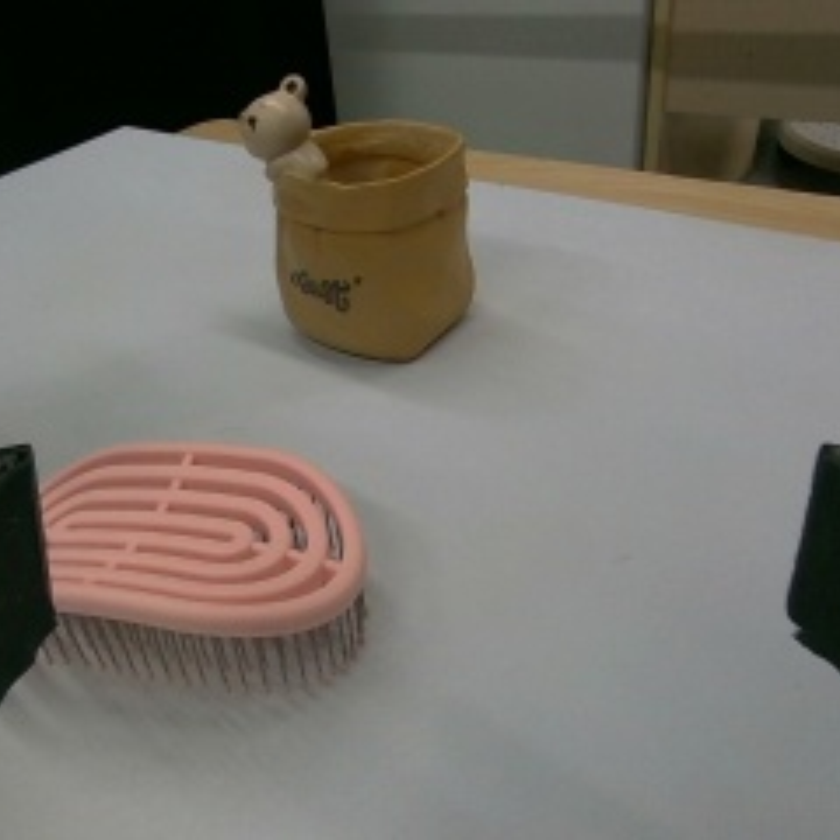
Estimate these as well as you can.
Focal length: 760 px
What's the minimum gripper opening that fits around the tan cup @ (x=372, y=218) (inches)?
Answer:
2.9 in
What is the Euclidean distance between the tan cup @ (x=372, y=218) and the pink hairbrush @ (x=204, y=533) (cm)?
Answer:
13.4 cm
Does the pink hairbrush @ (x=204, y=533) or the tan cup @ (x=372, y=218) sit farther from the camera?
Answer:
The tan cup
